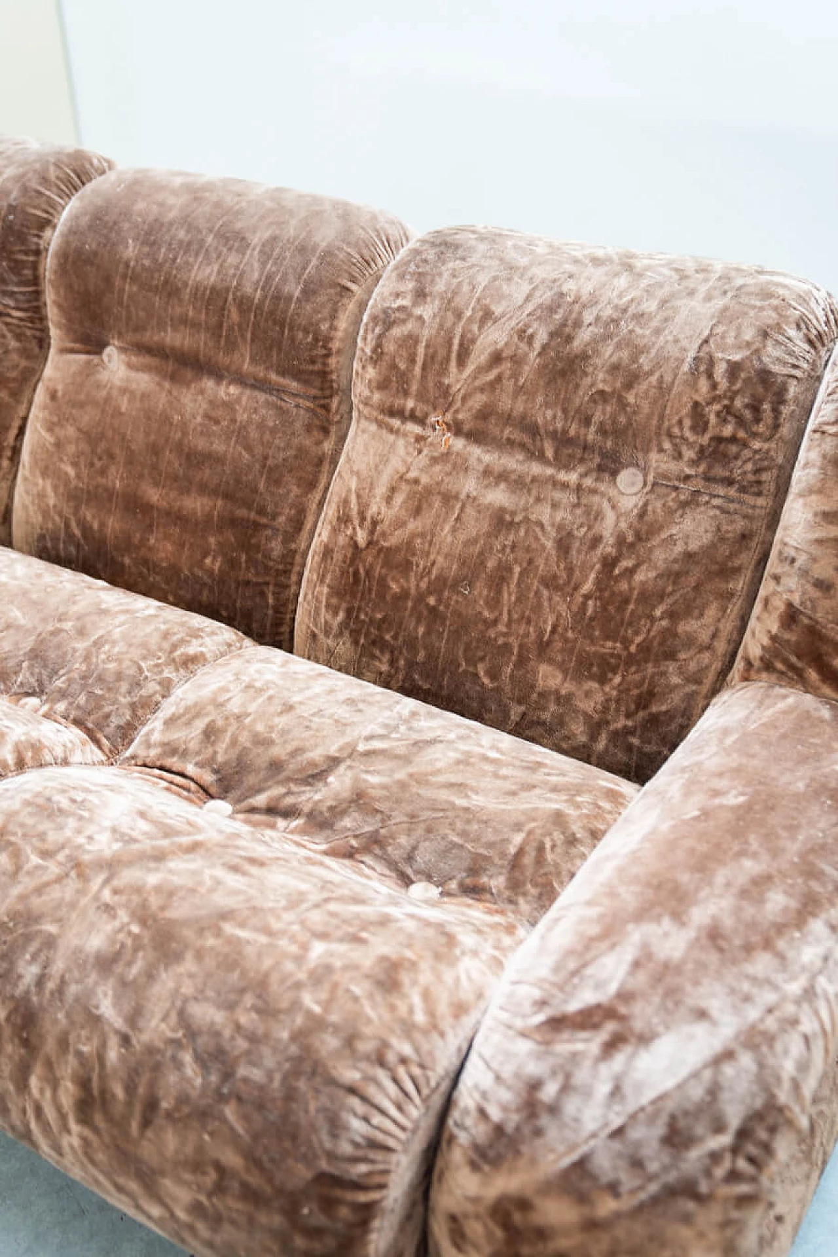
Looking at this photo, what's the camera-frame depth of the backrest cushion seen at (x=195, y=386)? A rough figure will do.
2.4 m
